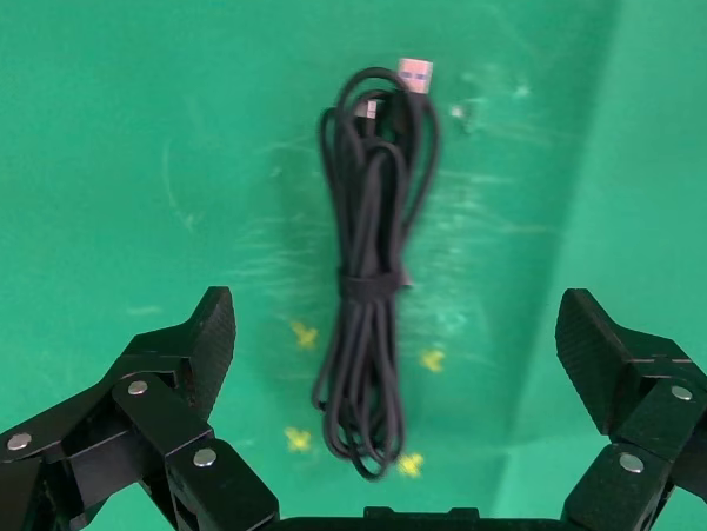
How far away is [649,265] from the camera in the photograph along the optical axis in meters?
0.25

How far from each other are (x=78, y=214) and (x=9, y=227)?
4.0 cm

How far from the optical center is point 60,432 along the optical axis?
95 millimetres

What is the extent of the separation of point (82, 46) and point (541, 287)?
251 mm

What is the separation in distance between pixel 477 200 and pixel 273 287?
4.38 inches

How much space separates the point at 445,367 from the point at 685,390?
0.568 feet

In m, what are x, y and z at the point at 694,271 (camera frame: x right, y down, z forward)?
(0.168, 0.003, 0.245)

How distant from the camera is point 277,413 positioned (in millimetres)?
285

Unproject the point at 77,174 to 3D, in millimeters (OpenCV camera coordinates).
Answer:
(-139, -45, 260)

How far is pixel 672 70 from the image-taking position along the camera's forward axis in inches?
8.80

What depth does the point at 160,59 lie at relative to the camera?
0.797ft

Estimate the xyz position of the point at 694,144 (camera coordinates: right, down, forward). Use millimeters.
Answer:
(157, -56, 230)

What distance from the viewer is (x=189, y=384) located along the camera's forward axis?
120mm

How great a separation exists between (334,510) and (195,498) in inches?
9.72

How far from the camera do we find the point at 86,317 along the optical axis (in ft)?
0.92

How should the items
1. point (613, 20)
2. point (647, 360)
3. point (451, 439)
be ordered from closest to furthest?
1. point (647, 360)
2. point (613, 20)
3. point (451, 439)

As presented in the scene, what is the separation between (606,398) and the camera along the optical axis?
124mm

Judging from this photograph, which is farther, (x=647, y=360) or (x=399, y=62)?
(x=399, y=62)

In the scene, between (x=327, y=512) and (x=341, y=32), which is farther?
(x=327, y=512)

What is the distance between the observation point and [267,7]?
0.766 ft

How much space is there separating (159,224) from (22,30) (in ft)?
0.36

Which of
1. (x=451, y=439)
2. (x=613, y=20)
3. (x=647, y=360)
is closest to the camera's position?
(x=647, y=360)
